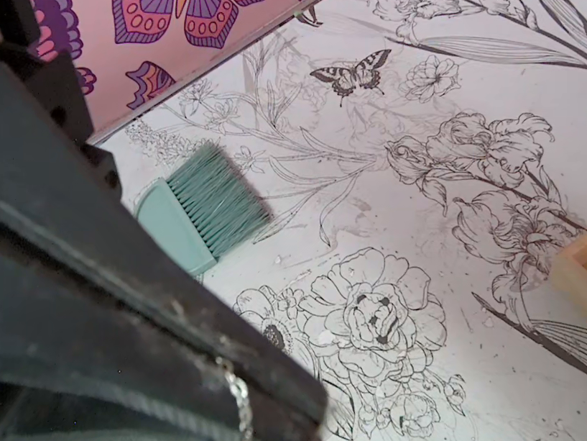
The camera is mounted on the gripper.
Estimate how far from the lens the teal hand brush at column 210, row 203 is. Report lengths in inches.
Estimated at 18.5 inches.
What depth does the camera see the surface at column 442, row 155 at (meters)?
About 0.443 meters.
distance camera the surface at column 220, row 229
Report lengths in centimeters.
45.4 centimeters, roughly.
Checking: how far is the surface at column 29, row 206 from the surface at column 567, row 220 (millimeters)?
Looks like 401 millimeters.
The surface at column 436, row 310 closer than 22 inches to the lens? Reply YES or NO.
YES.
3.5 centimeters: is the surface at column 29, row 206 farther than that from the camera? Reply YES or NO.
YES.
